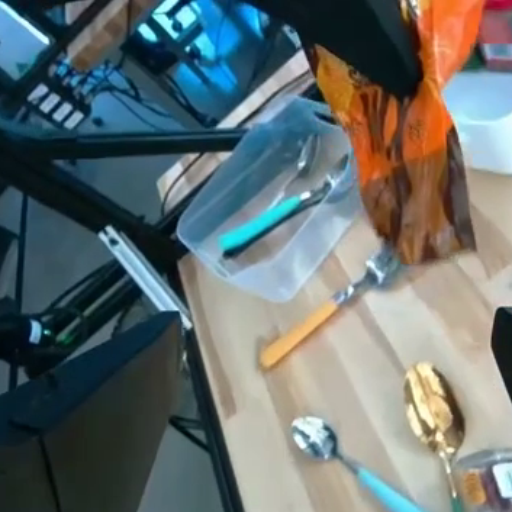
Input: Which is farther from the gripper's fingertips, the taco seasoning packet at 399,128 or the spice jar at 489,473?
Output: the spice jar
Input: Using the spice jar at 489,473 as the baseline, is the handle at 283,345 closer to the camera or farther from it?
Output: farther
Input: Relative position in the image: is the handle at 283,345 right or left of the spice jar at 489,473?
Output: left
Input: I need the image direction: is the handle at 283,345 up or down from the spice jar at 489,473 in this shot?
Output: up
